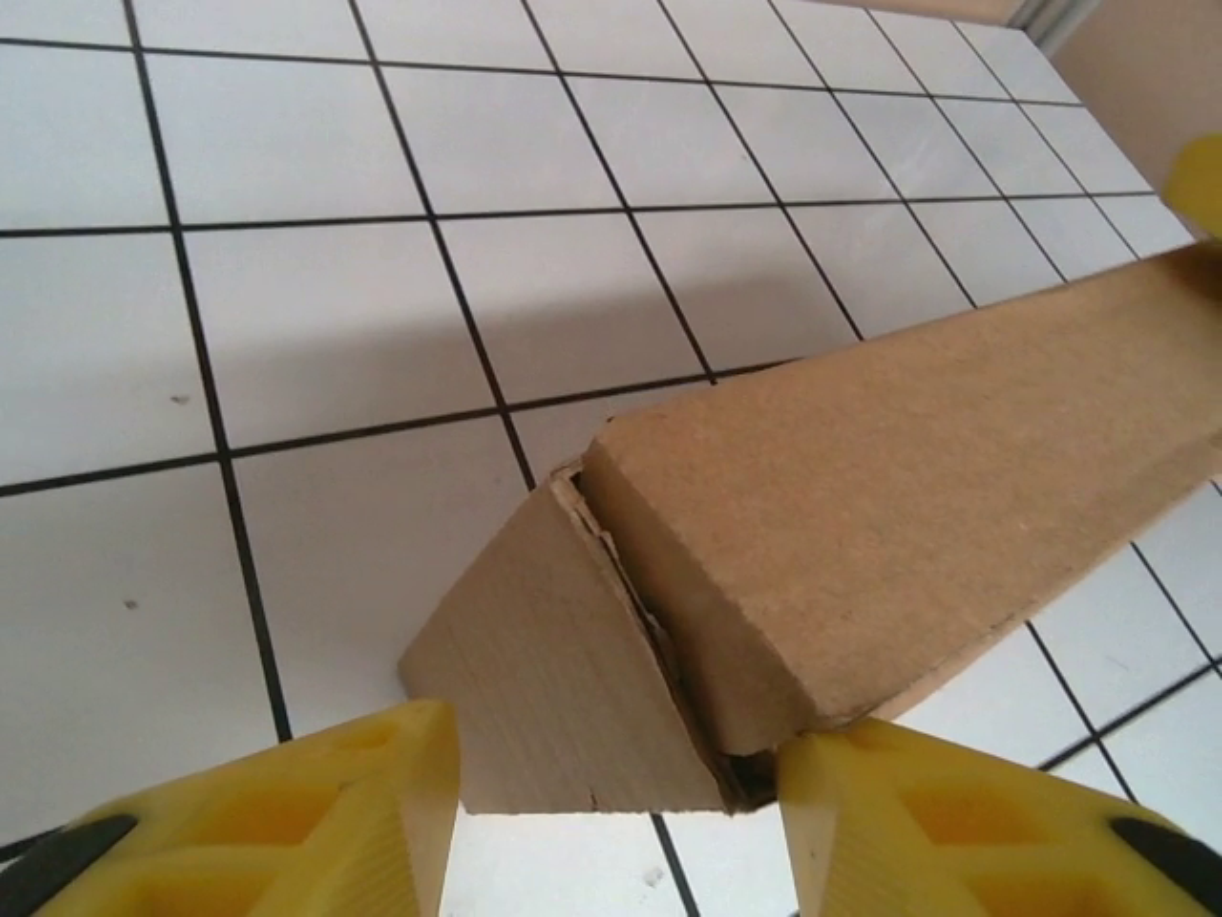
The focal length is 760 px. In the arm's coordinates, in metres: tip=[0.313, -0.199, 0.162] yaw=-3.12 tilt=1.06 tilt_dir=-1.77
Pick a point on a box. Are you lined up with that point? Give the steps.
Box: pixel (833, 524)
Spot straight below the gripper: (428, 845)
Offset right in the picture: about 0.024 m
Offset up in the picture: about 0.025 m
Picture right, in the arm's axes = (cos(yaw), sin(yaw)) = (cos(-3.12), sin(-3.12)) = (-1.000, -0.022)
Picture up, in the arm's axes = (-sin(yaw), cos(yaw)) = (0.022, -1.000)
Move = offset right * picture right + offset up * picture up = 0.024 * (-1.000, -0.022) + 0.025 * (0.022, -1.000) = (-0.023, -0.026) m
New position = tip + move = (0.313, -0.199) + (-0.023, -0.026) = (0.290, -0.225) m
Length of the move = sqrt((-0.023)^2 + (-0.026)^2) = 0.035 m
Lined up (within 0.02 m)? 0.035 >= 0.02, so no
